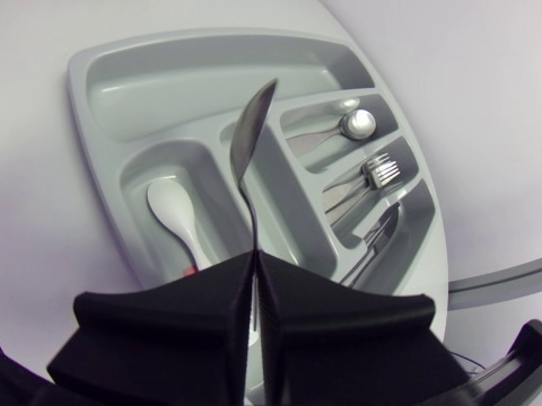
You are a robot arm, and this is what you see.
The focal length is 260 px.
### Measure the straight-line distance from the point at (370, 219) to the point at (158, 153). In centimetres, please.
21

### depth from camera for the point at (370, 219)
In centimetres, please.
26

### Which is nearer to the camera, would you say: the point at (447, 141) or the point at (158, 153)?
point at (158, 153)

